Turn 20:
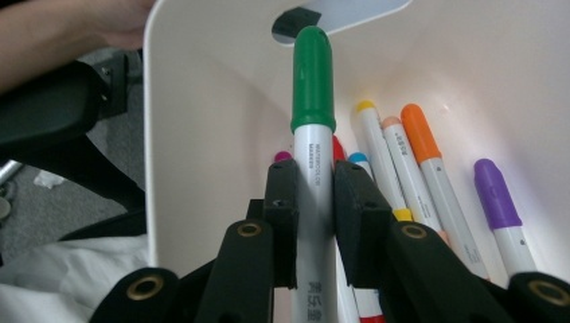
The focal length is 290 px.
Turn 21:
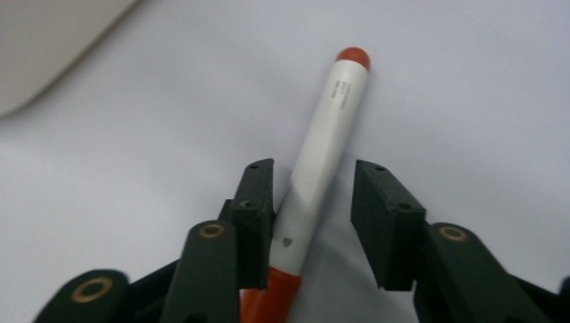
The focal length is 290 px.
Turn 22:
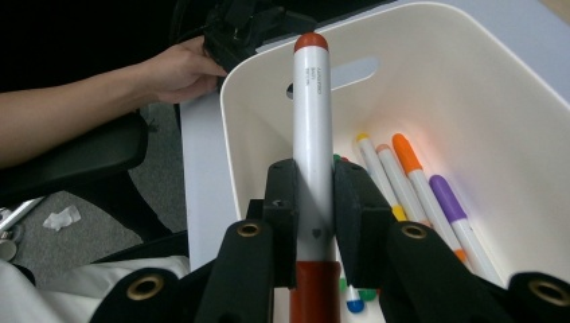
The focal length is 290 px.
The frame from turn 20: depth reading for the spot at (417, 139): 203 millimeters.
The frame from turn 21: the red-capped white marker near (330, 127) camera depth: 111 millimeters.
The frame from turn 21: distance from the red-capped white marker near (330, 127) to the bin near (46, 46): 122 millimeters.
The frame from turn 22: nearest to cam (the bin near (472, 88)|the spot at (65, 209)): The bin near (472, 88).
